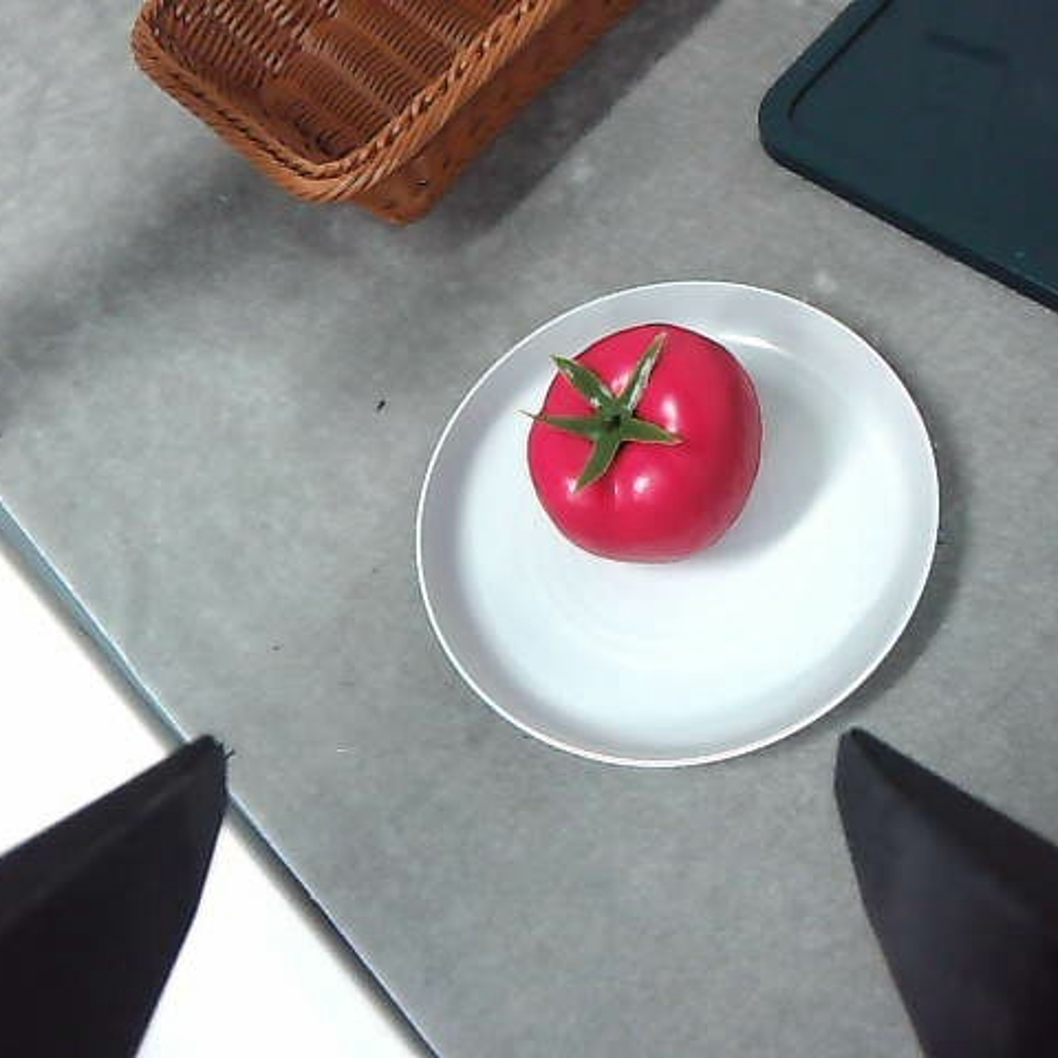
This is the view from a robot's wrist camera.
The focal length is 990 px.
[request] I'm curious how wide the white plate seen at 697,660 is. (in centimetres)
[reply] 18.4 cm.
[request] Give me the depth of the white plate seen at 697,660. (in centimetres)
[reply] 34.4 cm.
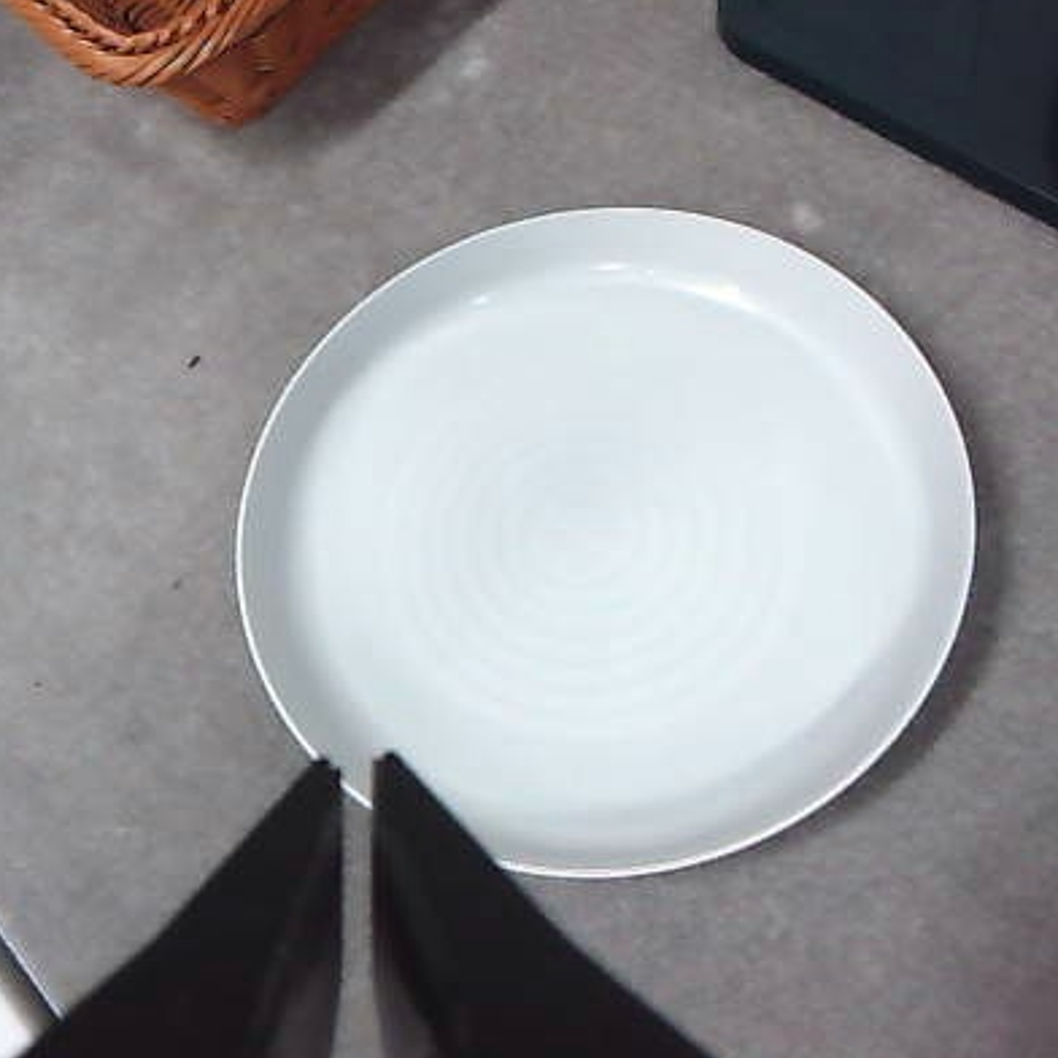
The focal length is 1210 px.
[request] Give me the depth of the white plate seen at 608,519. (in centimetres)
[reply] 32.6 cm.
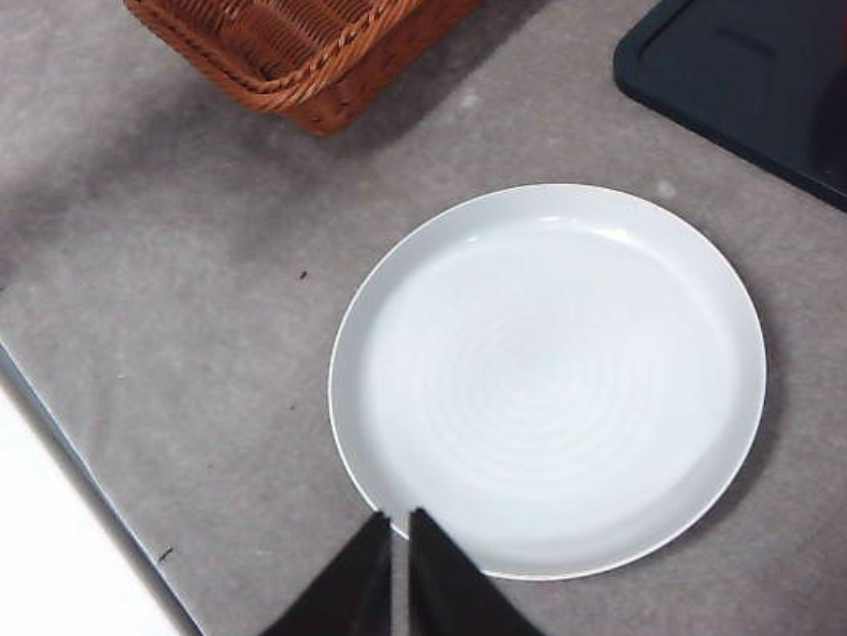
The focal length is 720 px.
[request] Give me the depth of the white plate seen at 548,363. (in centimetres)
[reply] 32.7 cm.
